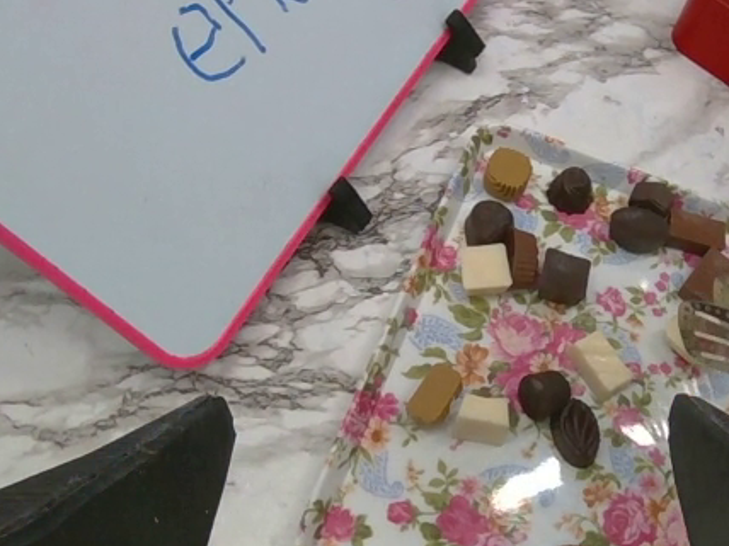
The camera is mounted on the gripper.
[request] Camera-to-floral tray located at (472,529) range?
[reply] 357 millimetres
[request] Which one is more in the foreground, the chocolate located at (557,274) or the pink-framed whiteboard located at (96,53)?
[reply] the pink-framed whiteboard
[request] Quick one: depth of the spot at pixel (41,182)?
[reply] 330 millimetres
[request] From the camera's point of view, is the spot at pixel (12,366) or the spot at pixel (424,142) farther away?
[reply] the spot at pixel (424,142)
